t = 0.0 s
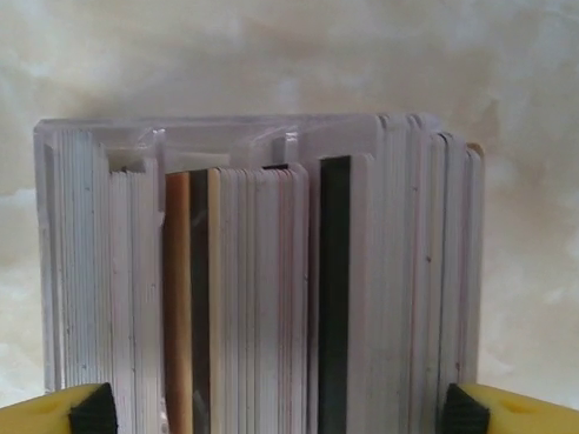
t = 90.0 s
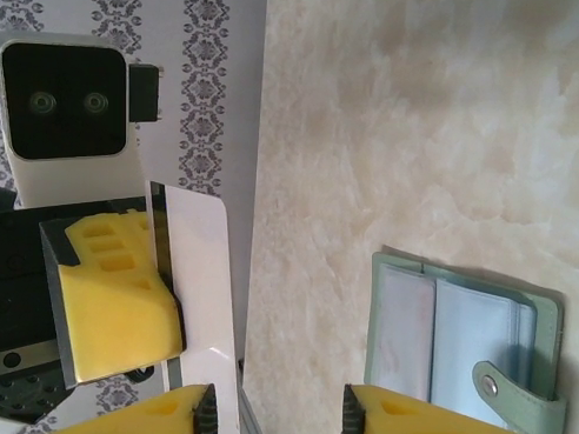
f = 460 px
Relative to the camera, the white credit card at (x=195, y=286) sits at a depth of 11.4 centimetres.
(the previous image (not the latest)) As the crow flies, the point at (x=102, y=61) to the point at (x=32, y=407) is 12.5 centimetres.
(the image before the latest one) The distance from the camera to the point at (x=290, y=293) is 10.1 centimetres.
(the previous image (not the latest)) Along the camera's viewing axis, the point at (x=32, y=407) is 7.7 centimetres out.
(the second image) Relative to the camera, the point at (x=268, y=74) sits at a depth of 64.0 centimetres.
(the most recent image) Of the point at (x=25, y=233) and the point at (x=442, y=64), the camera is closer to the point at (x=25, y=233).
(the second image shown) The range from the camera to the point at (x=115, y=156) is 18.4 centimetres.
